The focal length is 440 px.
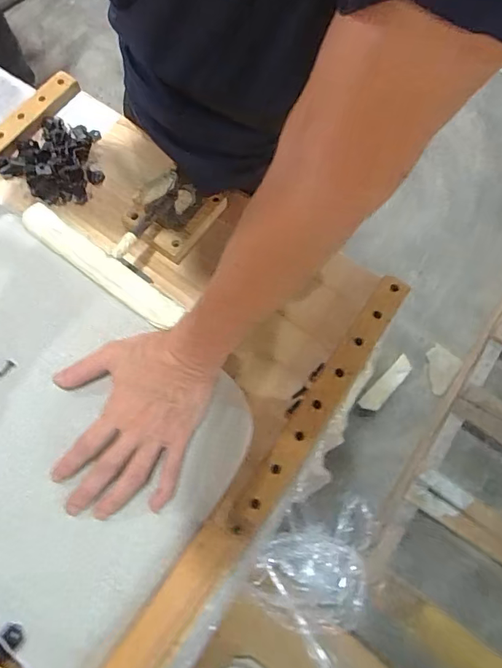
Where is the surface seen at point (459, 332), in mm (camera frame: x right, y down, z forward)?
(570, -13, 1275)

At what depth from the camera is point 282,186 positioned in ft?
0.789

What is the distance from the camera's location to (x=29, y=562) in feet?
1.275

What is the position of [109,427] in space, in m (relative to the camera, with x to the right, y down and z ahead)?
(-0.124, 0.079, 0.390)

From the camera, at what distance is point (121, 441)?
1.273ft

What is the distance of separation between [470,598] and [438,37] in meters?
1.258

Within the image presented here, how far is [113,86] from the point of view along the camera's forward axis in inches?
57.23

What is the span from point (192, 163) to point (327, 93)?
0.295 metres

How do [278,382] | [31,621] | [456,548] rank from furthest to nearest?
[456,548] > [278,382] > [31,621]

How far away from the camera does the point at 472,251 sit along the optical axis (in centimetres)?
135.9

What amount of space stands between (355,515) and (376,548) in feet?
0.274

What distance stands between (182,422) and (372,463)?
93.1 centimetres

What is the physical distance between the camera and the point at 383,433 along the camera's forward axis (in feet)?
4.072

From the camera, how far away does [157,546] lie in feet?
1.318

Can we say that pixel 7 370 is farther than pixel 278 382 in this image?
No

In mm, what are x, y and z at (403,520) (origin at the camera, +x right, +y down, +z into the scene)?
(347, 421, 1110)

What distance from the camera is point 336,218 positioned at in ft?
0.705

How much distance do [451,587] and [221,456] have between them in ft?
3.213

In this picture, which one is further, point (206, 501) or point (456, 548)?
point (456, 548)

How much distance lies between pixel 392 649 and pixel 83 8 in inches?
83.25

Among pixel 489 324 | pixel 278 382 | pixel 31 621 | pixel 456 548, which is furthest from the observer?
pixel 489 324

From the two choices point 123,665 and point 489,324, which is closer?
point 123,665

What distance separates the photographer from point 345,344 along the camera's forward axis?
49.5 centimetres
